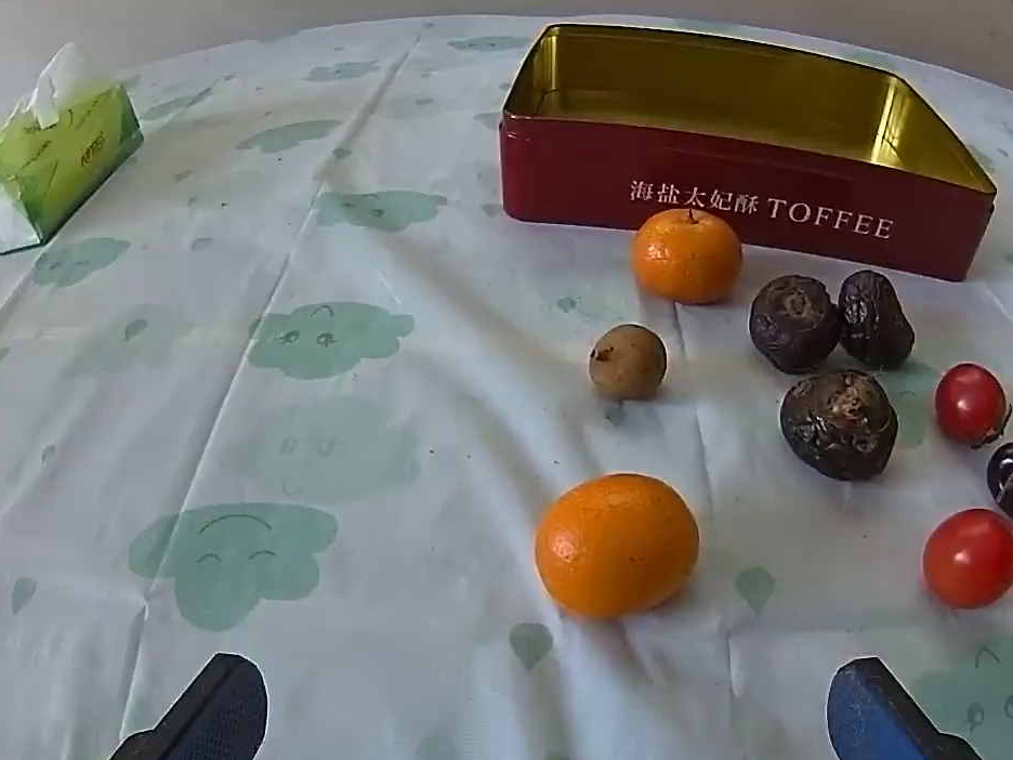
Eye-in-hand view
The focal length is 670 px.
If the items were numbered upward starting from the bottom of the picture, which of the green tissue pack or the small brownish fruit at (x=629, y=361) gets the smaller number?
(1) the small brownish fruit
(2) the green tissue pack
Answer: (1)
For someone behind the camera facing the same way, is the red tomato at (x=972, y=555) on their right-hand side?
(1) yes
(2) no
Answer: (1)
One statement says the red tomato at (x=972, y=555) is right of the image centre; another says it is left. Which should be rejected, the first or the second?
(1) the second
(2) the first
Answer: (1)
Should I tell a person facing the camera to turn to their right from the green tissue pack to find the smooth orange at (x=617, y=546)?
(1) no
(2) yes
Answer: (1)
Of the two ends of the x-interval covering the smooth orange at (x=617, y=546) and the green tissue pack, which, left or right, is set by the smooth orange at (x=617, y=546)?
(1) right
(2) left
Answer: (1)
